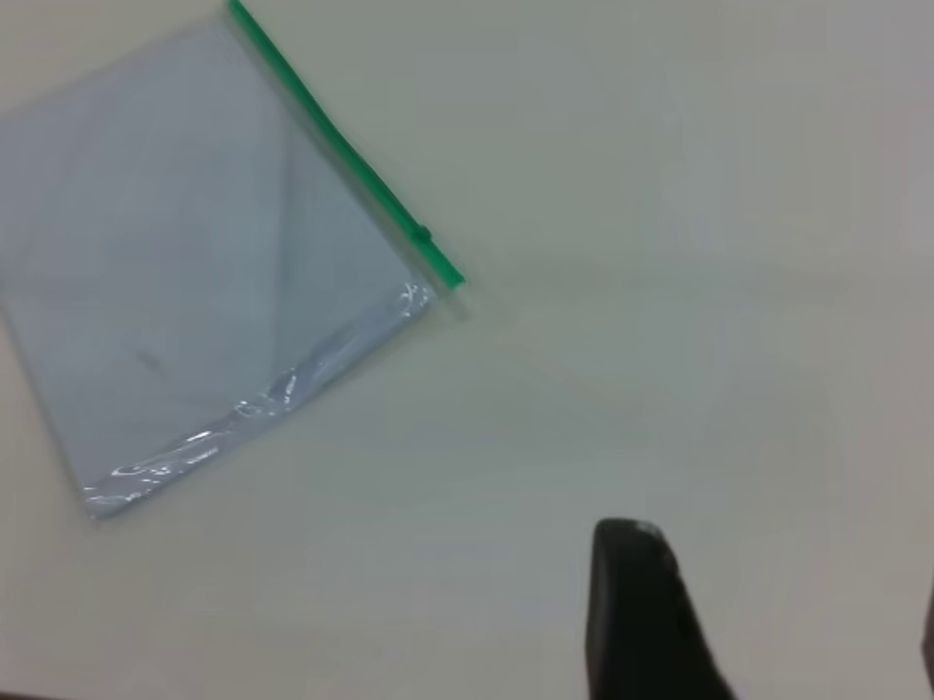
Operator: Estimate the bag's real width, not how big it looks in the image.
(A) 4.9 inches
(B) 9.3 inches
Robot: B
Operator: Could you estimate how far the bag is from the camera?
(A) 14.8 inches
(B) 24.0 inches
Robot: B
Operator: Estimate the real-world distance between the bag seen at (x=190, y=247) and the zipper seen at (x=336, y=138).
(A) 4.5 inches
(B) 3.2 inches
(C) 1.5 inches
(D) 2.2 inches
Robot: A
